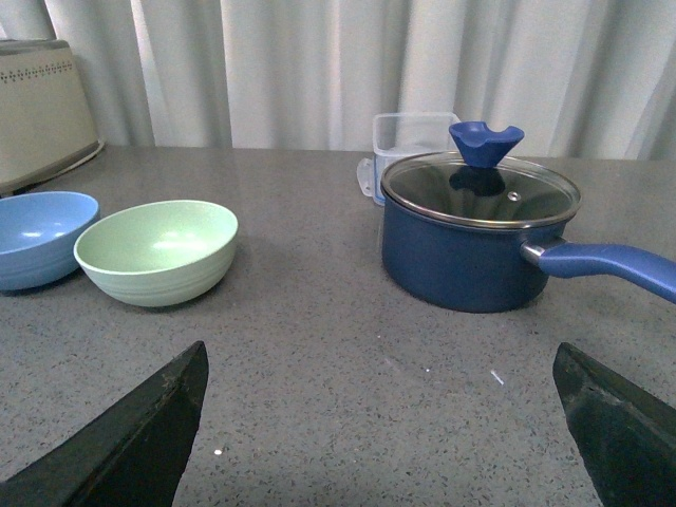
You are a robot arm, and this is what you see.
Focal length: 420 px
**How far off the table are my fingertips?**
15.6 centimetres

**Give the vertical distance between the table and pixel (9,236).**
2.0 centimetres

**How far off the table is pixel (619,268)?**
9.0 centimetres

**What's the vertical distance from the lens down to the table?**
22.7 centimetres

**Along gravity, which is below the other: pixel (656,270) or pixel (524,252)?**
pixel (524,252)

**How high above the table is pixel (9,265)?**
4.3 centimetres

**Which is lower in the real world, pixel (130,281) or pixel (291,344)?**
pixel (291,344)

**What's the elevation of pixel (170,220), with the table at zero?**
4.0 centimetres

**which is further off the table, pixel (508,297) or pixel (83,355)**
pixel (508,297)

